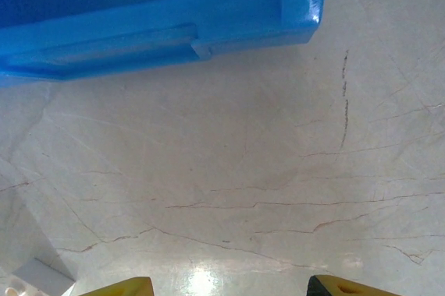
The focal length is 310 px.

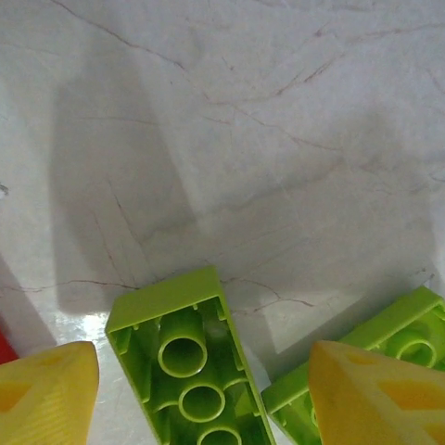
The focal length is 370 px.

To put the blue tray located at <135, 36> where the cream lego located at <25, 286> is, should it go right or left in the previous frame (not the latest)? left
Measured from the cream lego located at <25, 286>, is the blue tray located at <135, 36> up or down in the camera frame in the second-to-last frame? up
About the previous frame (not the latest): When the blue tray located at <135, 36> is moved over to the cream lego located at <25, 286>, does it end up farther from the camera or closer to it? farther
